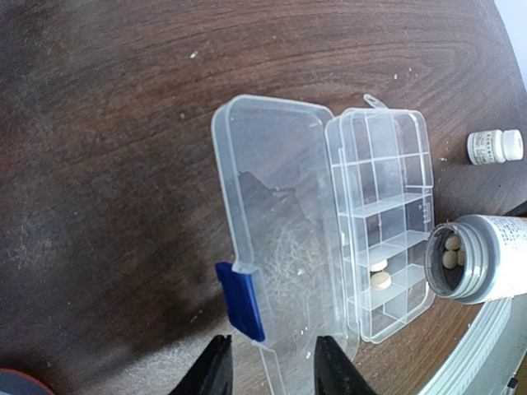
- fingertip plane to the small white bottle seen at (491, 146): 12.5 centimeters
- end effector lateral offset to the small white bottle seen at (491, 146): right 18.6 centimeters
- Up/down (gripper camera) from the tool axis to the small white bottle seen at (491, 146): up
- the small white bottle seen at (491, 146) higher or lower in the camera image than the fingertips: higher
